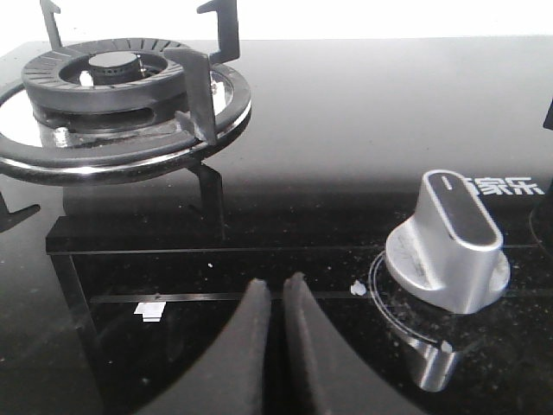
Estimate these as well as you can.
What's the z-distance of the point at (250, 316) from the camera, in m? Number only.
0.090
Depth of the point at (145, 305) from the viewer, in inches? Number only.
6.7
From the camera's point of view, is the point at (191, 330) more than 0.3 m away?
No
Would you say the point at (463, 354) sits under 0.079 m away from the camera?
No
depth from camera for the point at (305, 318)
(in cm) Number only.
8.5
